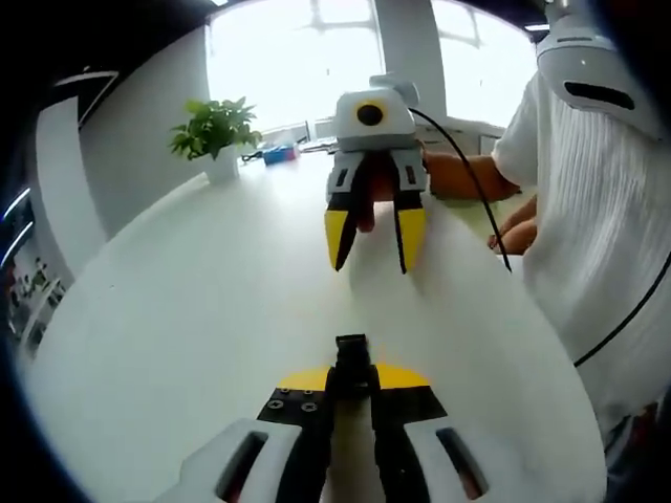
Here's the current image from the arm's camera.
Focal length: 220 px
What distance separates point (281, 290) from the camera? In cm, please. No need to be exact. 20 centimeters
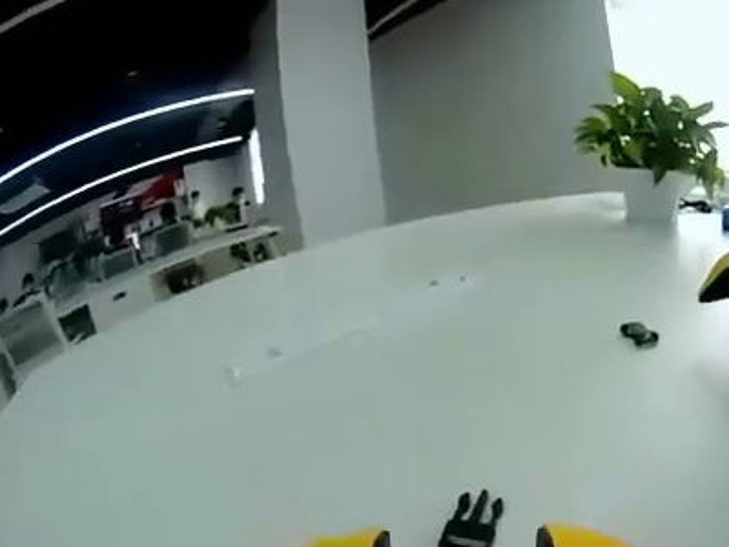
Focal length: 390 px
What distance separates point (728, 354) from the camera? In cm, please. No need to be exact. 18 centimeters
